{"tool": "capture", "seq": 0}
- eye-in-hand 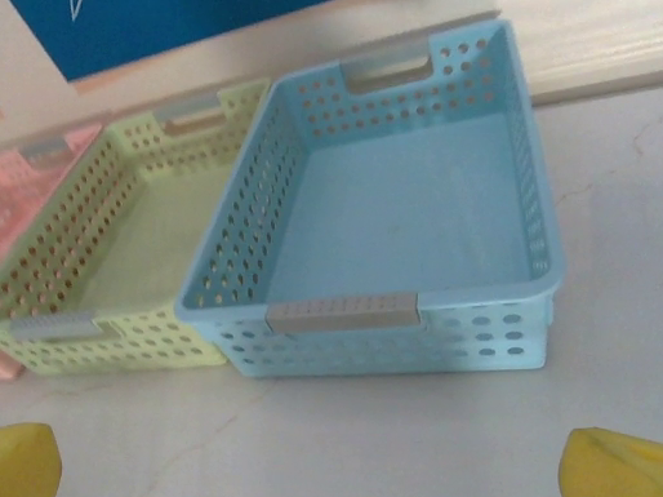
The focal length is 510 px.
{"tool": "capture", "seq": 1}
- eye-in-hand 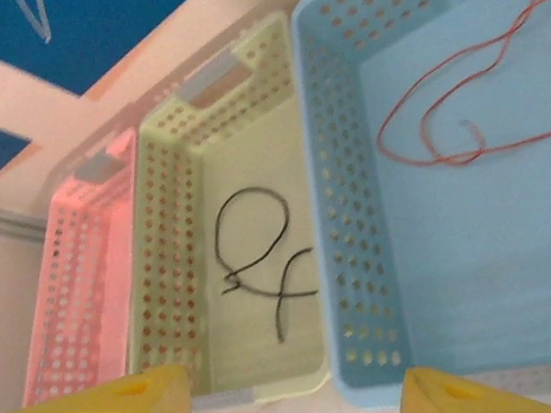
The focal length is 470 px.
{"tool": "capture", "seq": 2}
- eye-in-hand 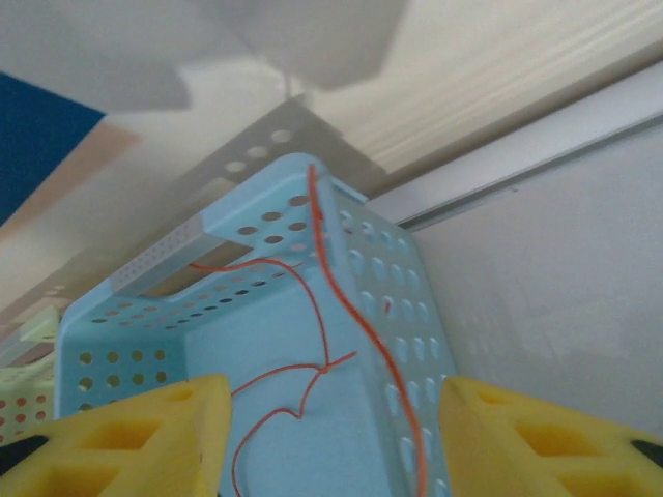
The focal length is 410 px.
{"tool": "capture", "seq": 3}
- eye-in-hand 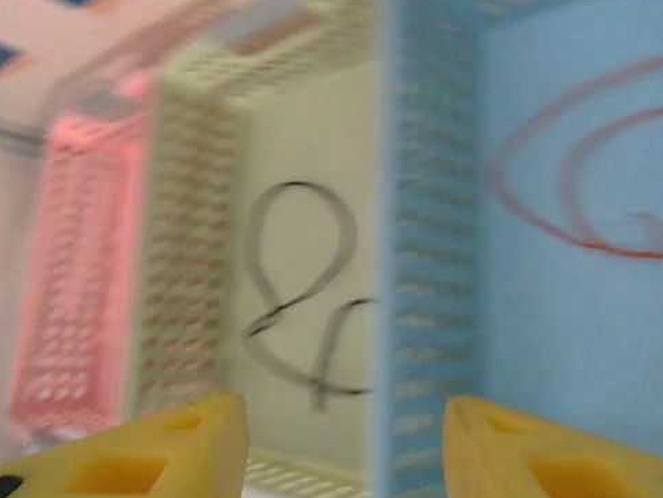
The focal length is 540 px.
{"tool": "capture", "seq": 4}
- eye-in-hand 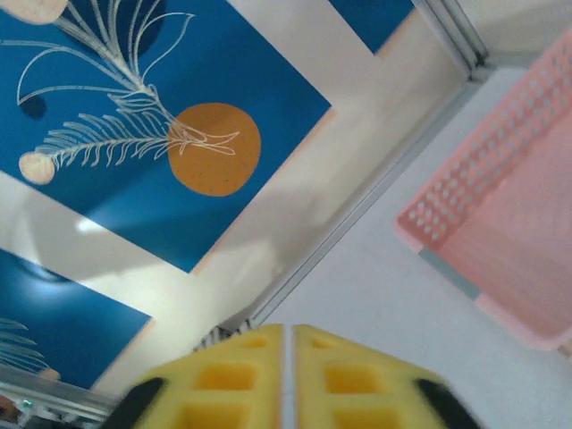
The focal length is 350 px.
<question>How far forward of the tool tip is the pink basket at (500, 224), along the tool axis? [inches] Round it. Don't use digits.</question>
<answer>Eleven inches</answer>
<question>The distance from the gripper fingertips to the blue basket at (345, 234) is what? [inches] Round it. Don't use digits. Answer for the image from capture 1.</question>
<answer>Eight inches</answer>
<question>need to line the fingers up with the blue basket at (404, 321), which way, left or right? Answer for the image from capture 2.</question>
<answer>Right</answer>
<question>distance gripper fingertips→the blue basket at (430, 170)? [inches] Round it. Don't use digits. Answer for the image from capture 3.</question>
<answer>Seven inches</answer>
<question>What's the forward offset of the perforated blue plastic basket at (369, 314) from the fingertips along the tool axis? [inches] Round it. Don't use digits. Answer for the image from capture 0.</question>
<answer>Six inches</answer>
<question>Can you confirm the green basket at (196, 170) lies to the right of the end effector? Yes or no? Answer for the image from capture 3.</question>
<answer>No</answer>
